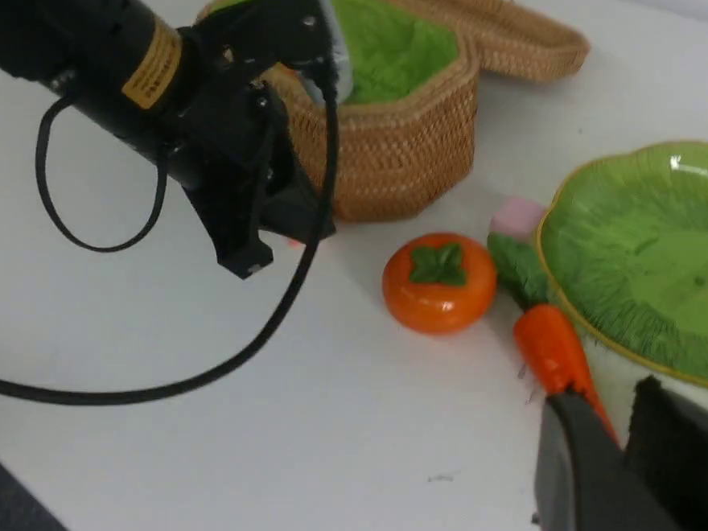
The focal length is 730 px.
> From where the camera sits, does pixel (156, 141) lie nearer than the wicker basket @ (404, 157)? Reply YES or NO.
YES
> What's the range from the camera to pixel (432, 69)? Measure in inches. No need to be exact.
About 26 inches
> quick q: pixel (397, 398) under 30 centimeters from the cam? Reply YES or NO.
NO
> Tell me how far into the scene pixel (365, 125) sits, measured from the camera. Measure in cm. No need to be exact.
About 56 centimeters
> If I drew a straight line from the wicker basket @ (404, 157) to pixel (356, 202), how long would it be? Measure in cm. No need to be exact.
About 6 centimeters
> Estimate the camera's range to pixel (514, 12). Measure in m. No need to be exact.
About 0.79 meters
